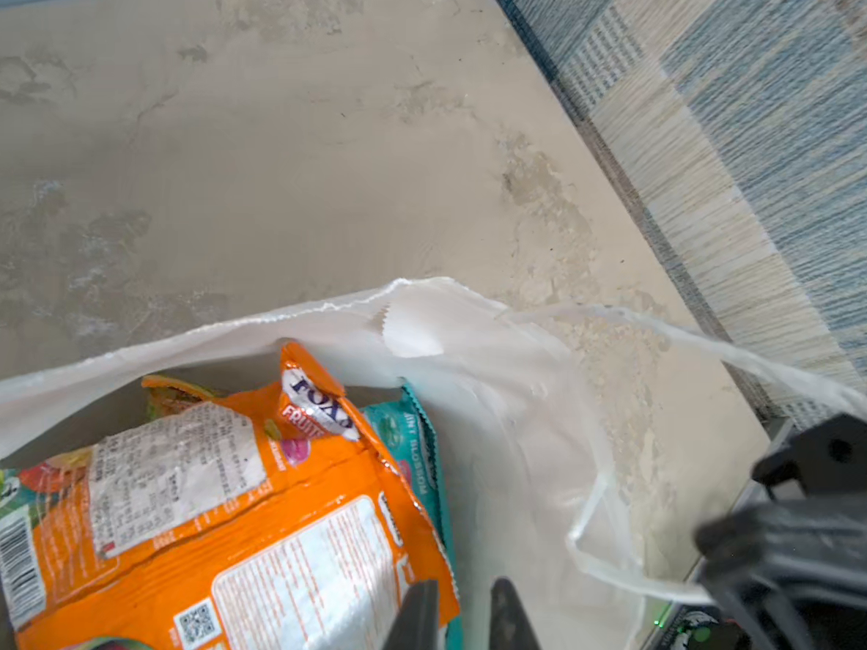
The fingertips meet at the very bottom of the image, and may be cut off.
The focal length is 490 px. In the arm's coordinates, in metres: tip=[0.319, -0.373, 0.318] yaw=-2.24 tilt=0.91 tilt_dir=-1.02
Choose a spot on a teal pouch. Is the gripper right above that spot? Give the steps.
Teal pouch: pixel (426, 449)
Spot straight below the gripper: (339, 570)
Error right in the image ≈ 0.046 m
Error up in the image ≈ 0.050 m
Image right, in the arm's axes = (cos(yaw), sin(yaw)) = (cos(-2.24), sin(-2.24)) = (-0.620, -0.784)
Image up, in the arm's axes = (-sin(yaw), cos(yaw)) = (0.784, -0.620)
Move = error right × image right + error up × image up = 0.046 × (-0.620, -0.784) + 0.050 × (0.784, -0.620) = (0.011, -0.067) m
New position = tip + move = (0.319, -0.373) + (0.011, -0.067) = (0.330, -0.440) m
Length of the move = √(0.011² + (-0.067)²) = 0.068 m
Lined up (within 0.02 m)? 0.068 ≥ 0.02, so no
